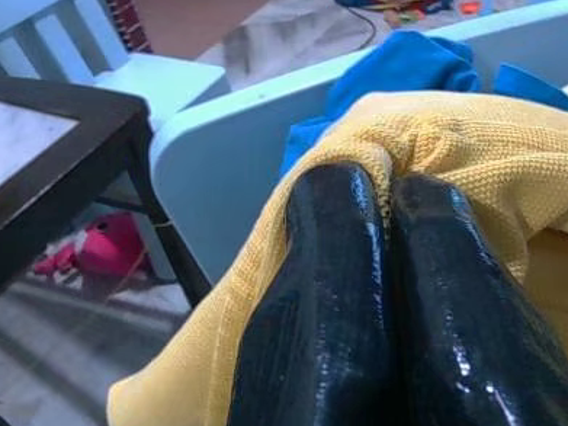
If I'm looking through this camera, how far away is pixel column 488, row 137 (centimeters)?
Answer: The camera is 10.1 centimeters from pixel column 488, row 137.
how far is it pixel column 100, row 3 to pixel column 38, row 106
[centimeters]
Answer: Somewhere around 42.0 centimeters.
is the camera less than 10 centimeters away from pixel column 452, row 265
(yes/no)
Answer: Yes.
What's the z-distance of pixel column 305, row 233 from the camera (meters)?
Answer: That's 0.074 meters.
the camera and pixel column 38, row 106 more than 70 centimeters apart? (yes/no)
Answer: Yes.
